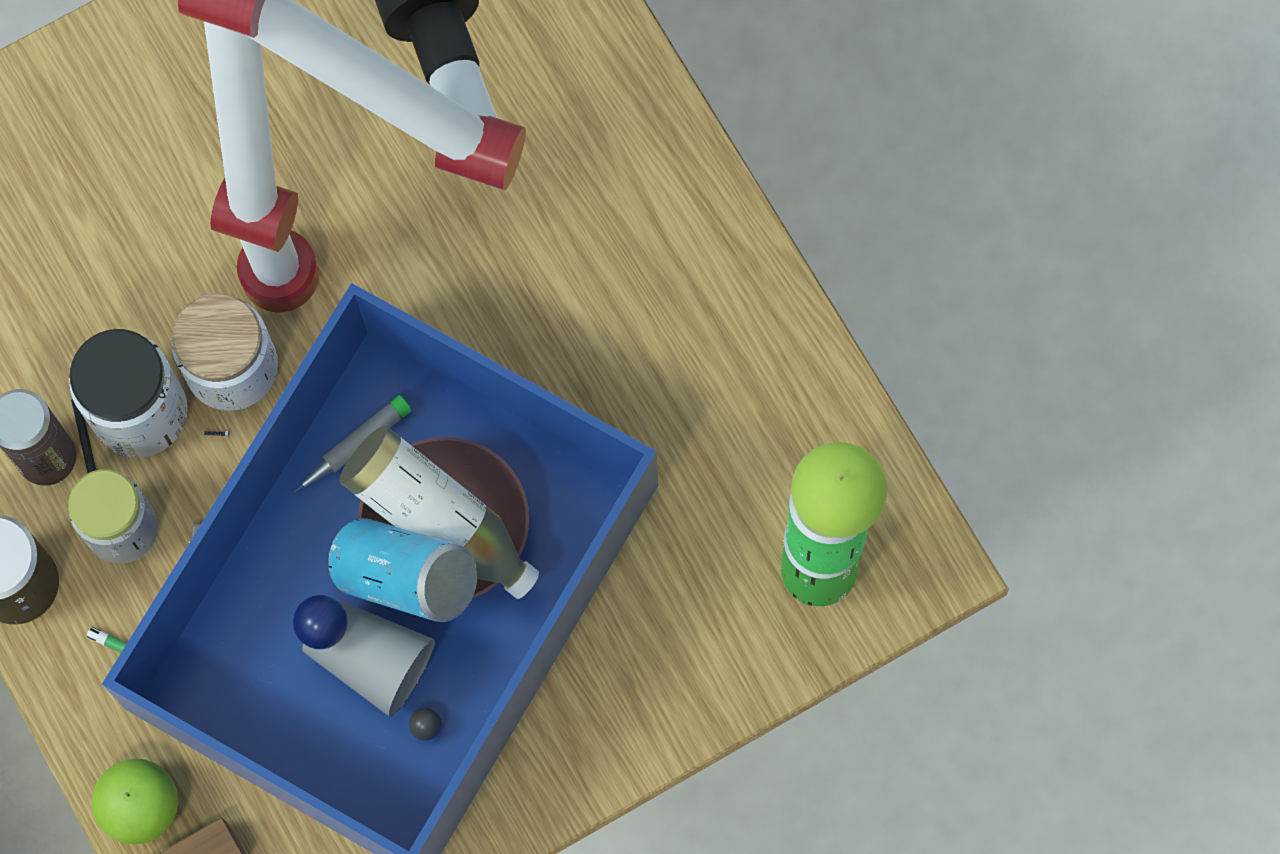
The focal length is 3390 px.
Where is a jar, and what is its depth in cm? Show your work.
Pixel: (112, 516)
Edges: (81, 537), (143, 495)
Apparent span = √((143 - 81)² + (537 - 495)²) = 75 px
Actual span ≈ 6.3 cm
Distance = focal length × actual span / apparent span = 3390 × 6.3 / 75 = 284.8 cm
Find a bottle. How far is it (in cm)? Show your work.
Pixel: (434, 506)
Edges: (356, 449), (531, 587)
Apparent span = √((531 - 356)² + (587 - 449)²) = 223 px
Actual span ≈ 19.0 cm
Distance = focal length × actual span / apparent span = 3390 × 19.0 / 223 = 288.8 cm
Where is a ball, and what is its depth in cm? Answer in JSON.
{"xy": [425, 724], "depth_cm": 288.6}
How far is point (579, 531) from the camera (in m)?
2.96
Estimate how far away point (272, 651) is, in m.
2.93
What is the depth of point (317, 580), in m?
2.95
